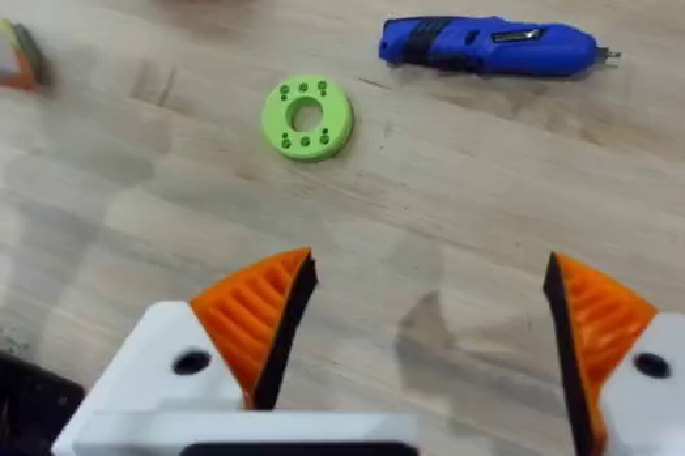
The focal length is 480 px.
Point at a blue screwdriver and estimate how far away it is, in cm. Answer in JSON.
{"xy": [489, 45], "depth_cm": 44.4}
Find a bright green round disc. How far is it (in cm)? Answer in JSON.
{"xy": [315, 144], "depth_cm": 46.7}
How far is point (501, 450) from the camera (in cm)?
42.1
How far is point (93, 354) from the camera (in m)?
0.473
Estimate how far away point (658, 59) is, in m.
0.469
